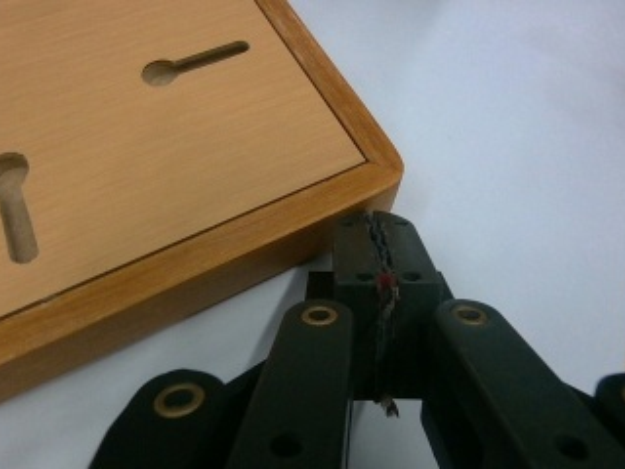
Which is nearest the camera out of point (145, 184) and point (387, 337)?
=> point (387, 337)
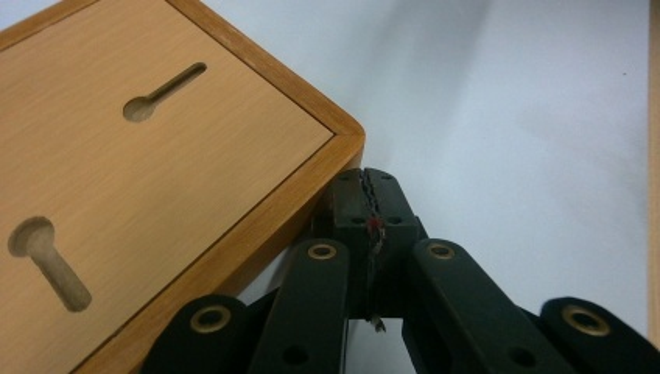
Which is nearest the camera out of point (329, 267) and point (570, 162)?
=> point (329, 267)
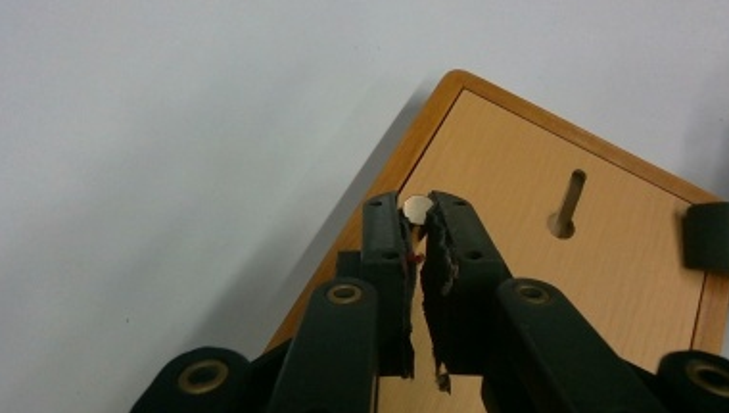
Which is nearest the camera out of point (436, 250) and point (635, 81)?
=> point (436, 250)
